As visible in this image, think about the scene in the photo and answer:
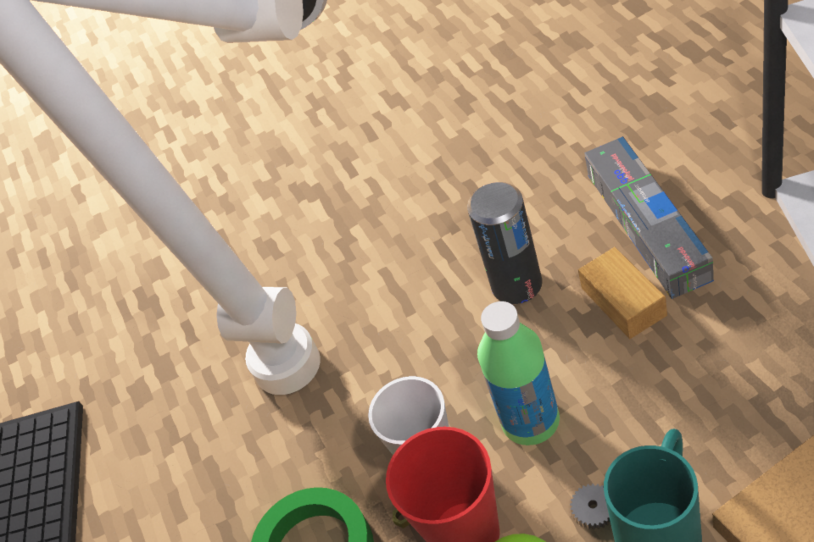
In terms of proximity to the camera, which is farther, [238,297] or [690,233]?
[690,233]

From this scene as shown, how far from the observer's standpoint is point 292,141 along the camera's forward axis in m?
1.331

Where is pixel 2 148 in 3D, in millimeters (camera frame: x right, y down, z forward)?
(-554, -168, 1468)

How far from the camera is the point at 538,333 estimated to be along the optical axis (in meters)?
1.061

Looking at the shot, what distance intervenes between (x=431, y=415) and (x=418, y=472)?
0.084 metres

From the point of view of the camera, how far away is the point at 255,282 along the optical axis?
993mm

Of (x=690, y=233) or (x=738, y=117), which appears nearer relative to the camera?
(x=690, y=233)

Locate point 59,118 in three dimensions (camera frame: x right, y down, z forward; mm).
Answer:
(-242, -106, 744)

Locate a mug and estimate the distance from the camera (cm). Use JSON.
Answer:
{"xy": [654, 494], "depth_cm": 90.5}

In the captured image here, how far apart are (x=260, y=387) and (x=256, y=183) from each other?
1.000 feet

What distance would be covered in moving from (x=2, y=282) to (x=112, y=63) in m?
0.396

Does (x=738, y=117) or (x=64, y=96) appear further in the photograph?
(x=738, y=117)

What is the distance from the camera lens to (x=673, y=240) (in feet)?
3.422

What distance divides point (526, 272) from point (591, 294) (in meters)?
0.069

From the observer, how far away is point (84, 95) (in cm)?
73.9

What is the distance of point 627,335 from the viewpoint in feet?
3.383

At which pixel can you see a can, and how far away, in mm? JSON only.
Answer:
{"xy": [505, 242], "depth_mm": 1010}

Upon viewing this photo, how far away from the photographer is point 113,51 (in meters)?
1.551

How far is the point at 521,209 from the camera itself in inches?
39.21
